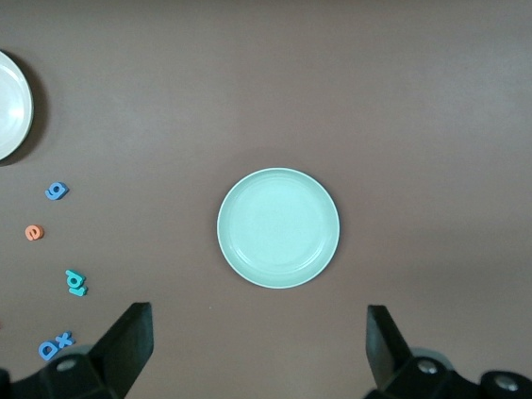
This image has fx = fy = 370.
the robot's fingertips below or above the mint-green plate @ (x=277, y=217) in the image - below
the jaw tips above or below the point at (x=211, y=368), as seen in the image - above
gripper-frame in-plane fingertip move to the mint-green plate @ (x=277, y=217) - 0.1 centimetres left and 5.3 centimetres down
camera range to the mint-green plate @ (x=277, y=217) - 61.1 centimetres
